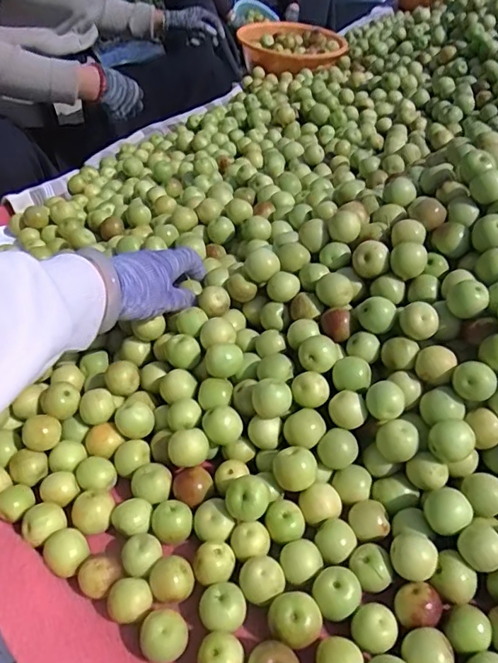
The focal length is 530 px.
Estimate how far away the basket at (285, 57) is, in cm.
132.7
